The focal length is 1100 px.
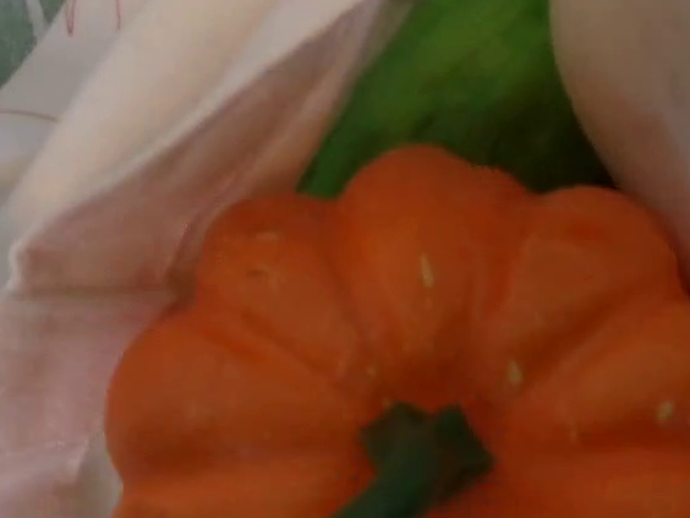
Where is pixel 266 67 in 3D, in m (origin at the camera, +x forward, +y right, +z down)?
(0.132, -0.009, -0.022)

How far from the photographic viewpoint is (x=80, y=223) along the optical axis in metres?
0.14

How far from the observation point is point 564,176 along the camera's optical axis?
160mm

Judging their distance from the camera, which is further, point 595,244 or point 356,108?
point 356,108

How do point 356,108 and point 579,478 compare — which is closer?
point 579,478

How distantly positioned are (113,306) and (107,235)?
0.036 feet

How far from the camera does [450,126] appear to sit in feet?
0.52

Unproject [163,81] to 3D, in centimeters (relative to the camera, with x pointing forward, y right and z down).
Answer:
(14.7, -2.3, -2.3)

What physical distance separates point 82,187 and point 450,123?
5.1 centimetres

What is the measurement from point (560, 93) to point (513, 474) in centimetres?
6.4

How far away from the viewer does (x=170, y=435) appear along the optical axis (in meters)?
0.12

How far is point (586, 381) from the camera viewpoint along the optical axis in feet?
0.38

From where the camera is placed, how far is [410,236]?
0.12m

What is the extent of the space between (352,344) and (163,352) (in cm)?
2.1

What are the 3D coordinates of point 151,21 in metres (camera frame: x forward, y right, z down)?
(0.150, -0.025, -0.031)

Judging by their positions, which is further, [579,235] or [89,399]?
[89,399]

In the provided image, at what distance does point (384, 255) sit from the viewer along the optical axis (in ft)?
0.40

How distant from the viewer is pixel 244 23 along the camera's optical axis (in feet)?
0.47

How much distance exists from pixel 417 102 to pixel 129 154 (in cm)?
4.1

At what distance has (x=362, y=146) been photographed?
6.19 inches

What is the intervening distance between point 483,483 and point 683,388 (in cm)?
2.3
